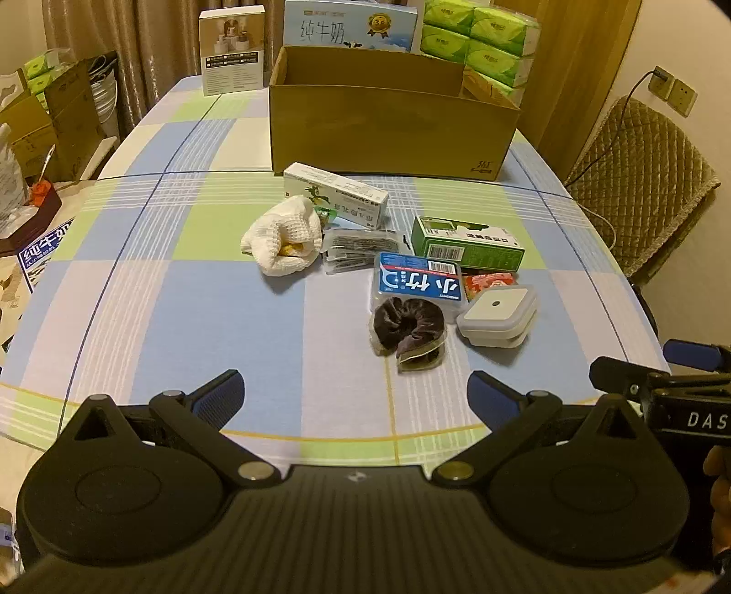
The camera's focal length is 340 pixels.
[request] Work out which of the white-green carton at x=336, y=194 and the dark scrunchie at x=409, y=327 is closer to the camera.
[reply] The dark scrunchie, by the look of it.
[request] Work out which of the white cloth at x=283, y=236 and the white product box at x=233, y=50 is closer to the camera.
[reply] The white cloth, by the look of it.
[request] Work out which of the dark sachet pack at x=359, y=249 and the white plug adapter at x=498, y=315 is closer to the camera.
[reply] The white plug adapter, by the look of it.
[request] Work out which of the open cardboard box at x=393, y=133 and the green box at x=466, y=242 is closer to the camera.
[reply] The green box, by the look of it.
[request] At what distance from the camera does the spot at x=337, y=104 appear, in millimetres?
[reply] That's 360 mm.
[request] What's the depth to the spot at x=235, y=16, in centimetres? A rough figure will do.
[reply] About 46 cm.
